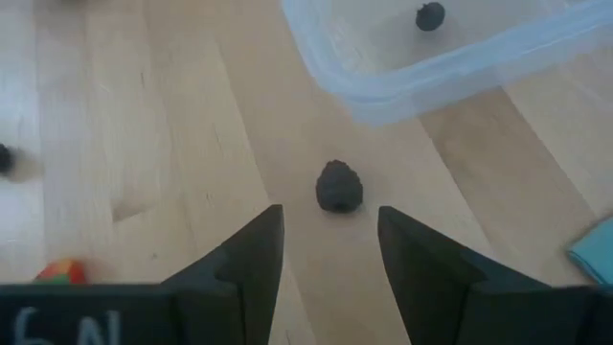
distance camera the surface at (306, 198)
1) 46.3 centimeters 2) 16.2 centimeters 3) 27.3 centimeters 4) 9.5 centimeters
2

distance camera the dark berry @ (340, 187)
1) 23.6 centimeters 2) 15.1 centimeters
2

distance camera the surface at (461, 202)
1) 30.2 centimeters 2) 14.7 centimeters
2

